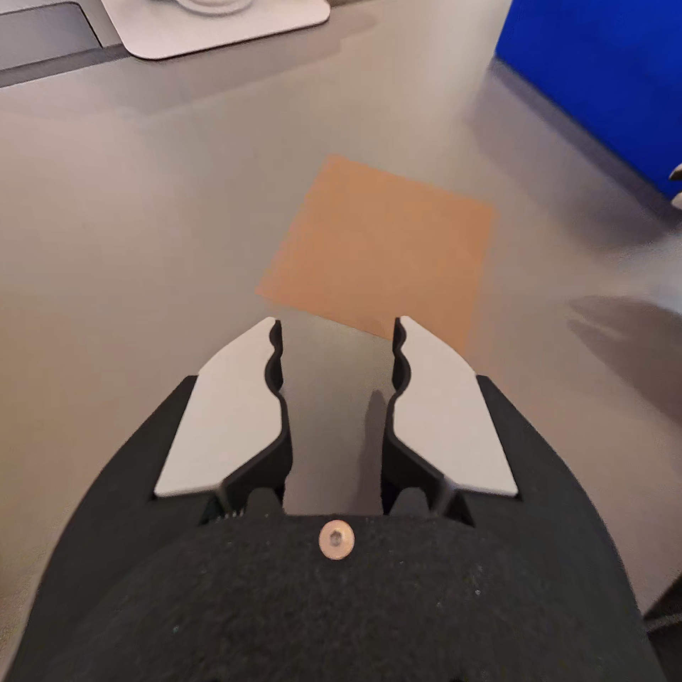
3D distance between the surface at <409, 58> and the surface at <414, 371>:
39.3 cm
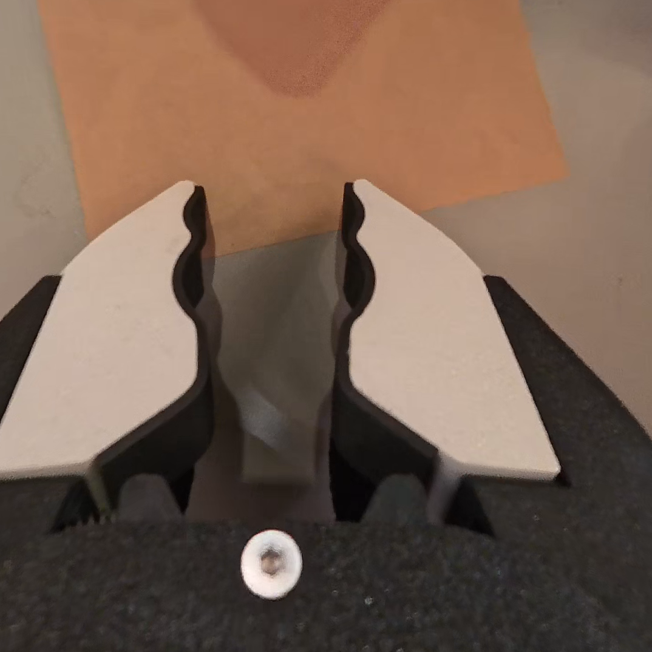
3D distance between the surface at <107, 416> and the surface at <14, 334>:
2.4 cm
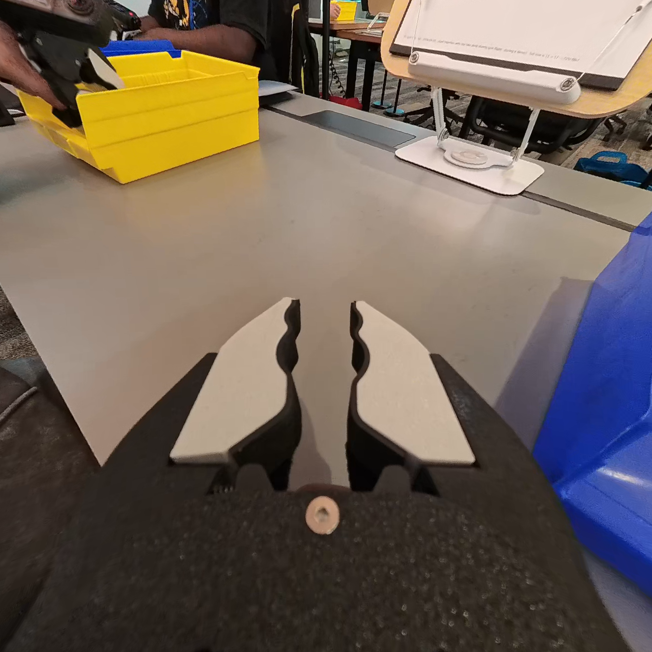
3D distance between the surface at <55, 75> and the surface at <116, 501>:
52.4 cm
